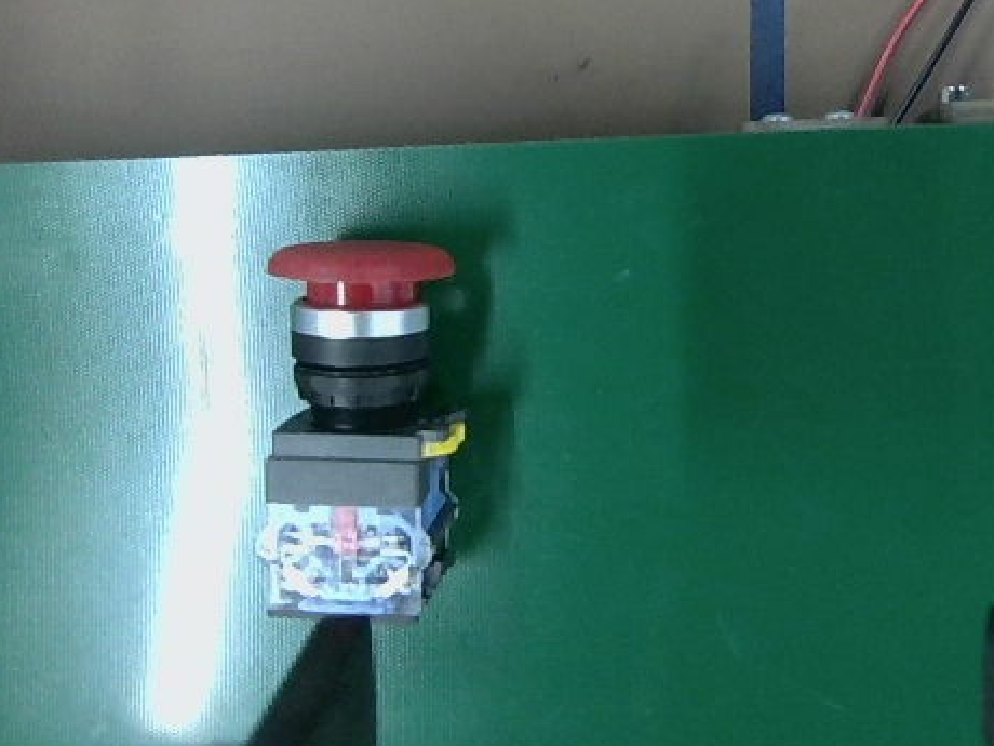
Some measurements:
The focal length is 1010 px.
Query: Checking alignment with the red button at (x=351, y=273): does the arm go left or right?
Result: Left.
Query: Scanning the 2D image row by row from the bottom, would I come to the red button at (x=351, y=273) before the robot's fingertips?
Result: No.
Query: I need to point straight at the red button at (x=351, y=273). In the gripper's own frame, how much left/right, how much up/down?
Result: 6.5 centimeters left / 5.1 centimeters up.
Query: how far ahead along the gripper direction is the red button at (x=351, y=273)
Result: 6.1 centimeters.
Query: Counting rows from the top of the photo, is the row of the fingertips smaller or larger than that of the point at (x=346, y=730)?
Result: Smaller.
